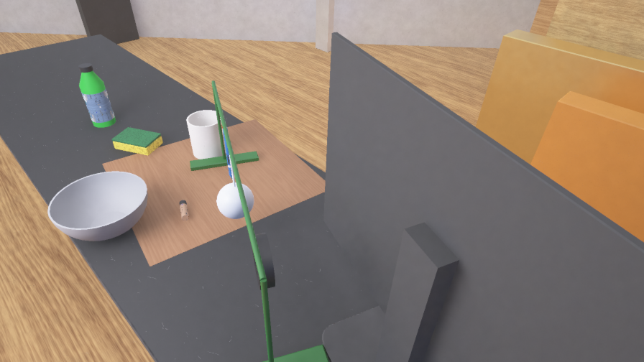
**Question:** What's the depth to the battery near (184, 210)?
**Answer:** Around 80.4 centimetres

**Question:** When you look at this photo, can you tell me which of the two, the bowl near (99, 205) or point (267, 100), is positioned farther away from the camera that took it?
**Answer:** Point (267, 100)

**Question:** Which is the more distant of the sponge near (137, 141) and point (28, 189)?
**Answer:** Point (28, 189)

**Question:** Point (111, 207) and point (116, 93): how much farther off is the second one?
**Answer:** Around 42.1 centimetres

**Question:** I'd like the distance from the camera to the mug near (205, 136).
**Answer:** Around 92.6 centimetres

**Question:** How far do you reckon the sponge near (137, 141) is from the battery near (184, 210)?
**Answer:** Around 28.8 centimetres

**Question:** Range to point (232, 198)?
**Answer:** Around 69.5 centimetres

